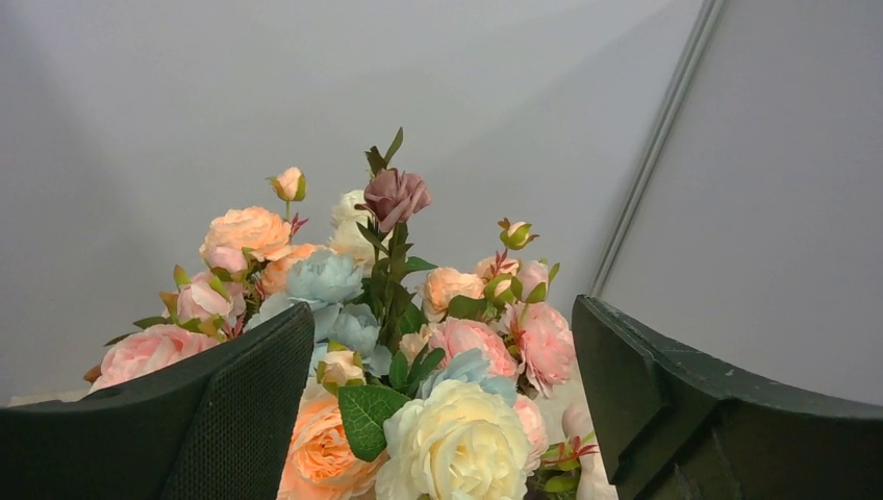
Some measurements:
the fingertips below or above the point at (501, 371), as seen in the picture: above
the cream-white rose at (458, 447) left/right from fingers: 4 mm right
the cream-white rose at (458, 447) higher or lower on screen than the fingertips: lower
